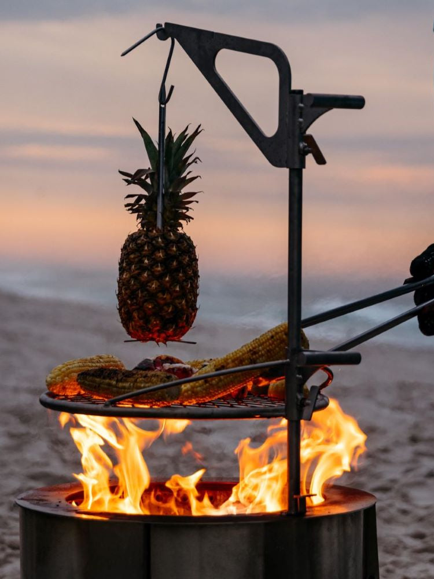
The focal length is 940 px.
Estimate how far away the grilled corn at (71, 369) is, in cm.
295.5
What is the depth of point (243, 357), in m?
2.746
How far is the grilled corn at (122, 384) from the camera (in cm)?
273.6
